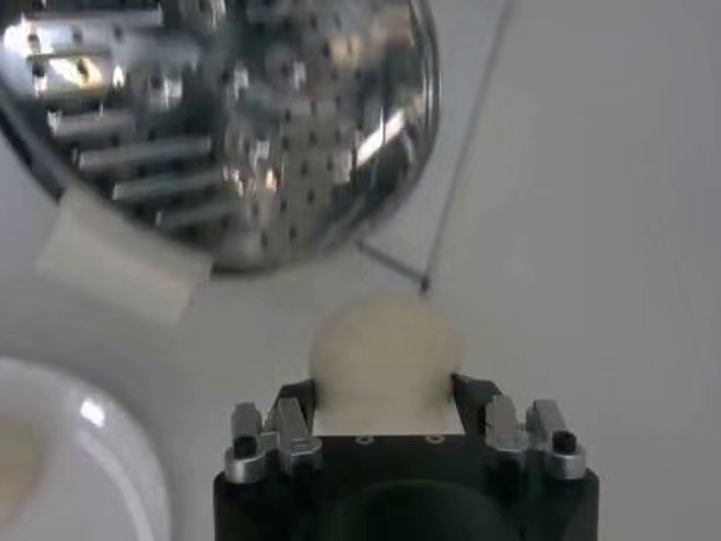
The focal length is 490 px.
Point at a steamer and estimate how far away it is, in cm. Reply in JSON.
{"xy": [208, 127], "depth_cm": 35.0}
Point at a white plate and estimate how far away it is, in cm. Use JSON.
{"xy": [111, 472], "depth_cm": 41.5}
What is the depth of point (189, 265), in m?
0.286
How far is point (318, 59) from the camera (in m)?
0.399
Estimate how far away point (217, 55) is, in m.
0.357
